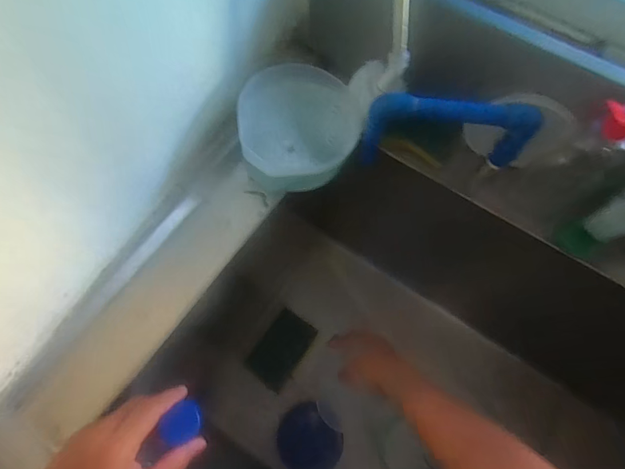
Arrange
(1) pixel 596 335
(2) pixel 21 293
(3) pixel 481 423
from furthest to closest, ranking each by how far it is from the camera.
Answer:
(1) pixel 596 335 > (3) pixel 481 423 > (2) pixel 21 293

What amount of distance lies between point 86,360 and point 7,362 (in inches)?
2.58

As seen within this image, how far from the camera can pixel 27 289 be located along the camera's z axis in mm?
316

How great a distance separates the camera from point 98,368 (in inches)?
14.53

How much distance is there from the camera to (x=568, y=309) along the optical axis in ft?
2.200

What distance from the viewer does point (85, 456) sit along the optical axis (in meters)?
0.285

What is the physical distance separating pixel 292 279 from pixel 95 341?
0.475 m

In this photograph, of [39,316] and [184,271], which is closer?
[39,316]

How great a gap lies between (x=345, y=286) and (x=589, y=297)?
453mm

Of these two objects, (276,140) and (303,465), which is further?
(303,465)

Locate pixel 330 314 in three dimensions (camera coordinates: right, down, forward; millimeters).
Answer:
(41, 182, 803)

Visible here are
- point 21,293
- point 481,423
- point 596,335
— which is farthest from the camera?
point 596,335

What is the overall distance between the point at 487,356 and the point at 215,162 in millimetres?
660

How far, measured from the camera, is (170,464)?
1.021 ft

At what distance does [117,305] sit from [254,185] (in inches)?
8.19

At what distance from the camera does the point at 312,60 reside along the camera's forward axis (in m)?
0.517

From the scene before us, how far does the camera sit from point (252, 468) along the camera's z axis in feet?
2.004

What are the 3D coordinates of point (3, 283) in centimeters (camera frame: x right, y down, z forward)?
(-25.7, 4.1, 29.5)

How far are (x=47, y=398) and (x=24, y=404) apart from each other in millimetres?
18

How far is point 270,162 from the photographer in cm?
40.1

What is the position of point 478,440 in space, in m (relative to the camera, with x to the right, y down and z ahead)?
(0.160, 0.199, 0.342)

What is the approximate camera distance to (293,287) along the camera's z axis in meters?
0.809

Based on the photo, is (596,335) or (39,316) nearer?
(39,316)
